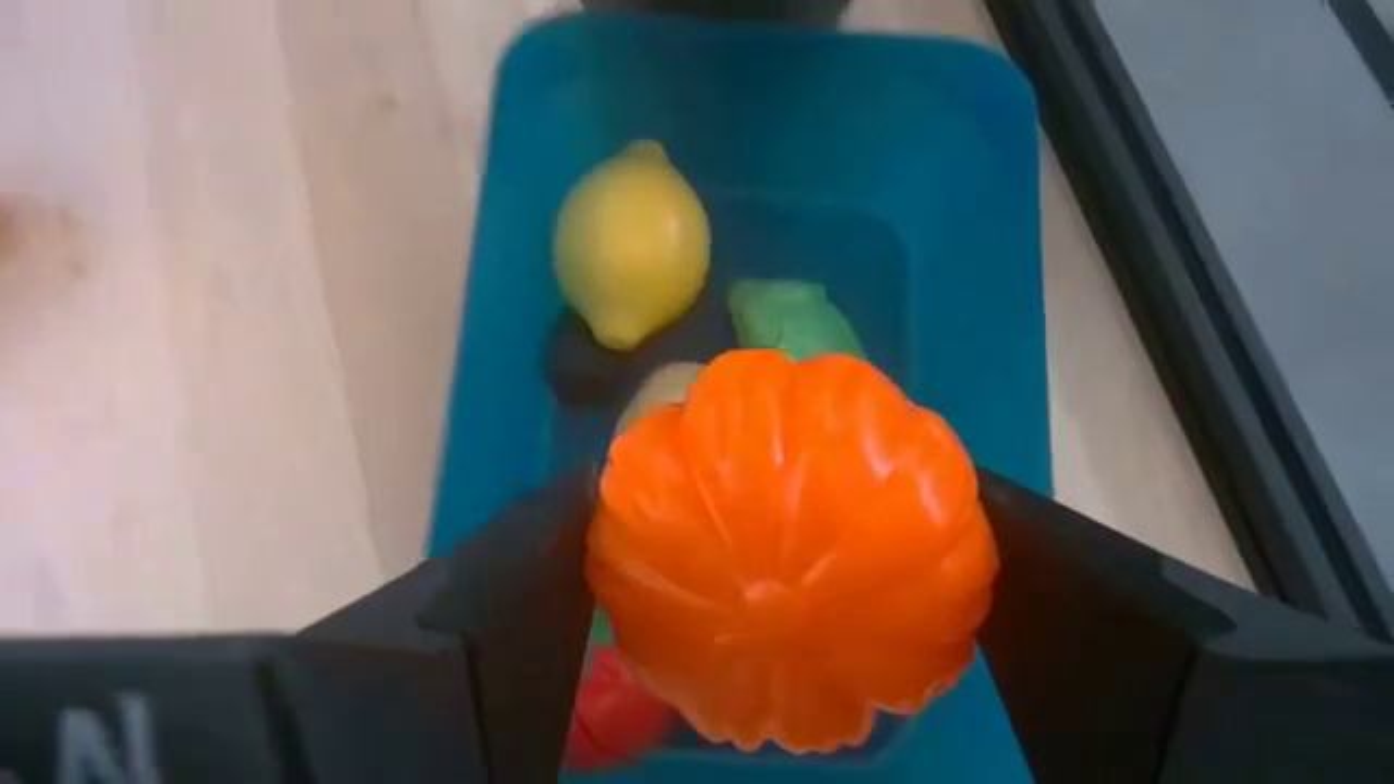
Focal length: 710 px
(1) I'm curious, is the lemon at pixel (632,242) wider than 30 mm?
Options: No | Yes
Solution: Yes
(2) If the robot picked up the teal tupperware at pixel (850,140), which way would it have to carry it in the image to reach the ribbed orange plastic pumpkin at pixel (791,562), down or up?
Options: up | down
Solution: down
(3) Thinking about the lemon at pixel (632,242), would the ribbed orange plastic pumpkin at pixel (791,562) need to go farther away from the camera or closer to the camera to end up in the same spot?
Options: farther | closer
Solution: farther
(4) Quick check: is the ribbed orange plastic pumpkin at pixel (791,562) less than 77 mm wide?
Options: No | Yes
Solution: Yes
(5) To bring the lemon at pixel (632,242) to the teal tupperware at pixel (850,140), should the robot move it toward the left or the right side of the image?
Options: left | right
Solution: right
